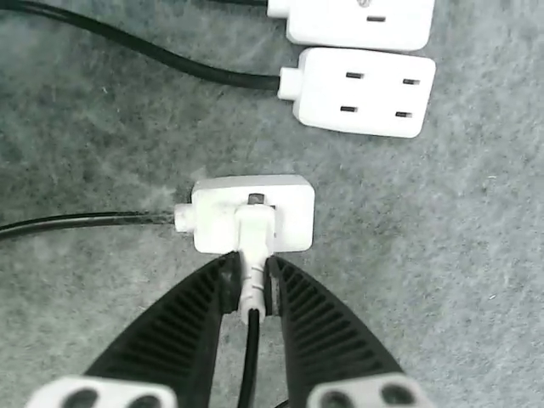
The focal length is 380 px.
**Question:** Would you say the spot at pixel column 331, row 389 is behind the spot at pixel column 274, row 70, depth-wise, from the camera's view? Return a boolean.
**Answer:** False

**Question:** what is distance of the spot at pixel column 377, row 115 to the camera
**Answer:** 145 millimetres.

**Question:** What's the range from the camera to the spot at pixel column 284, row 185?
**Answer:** 152 millimetres.

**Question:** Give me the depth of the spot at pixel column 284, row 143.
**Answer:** 163 millimetres.

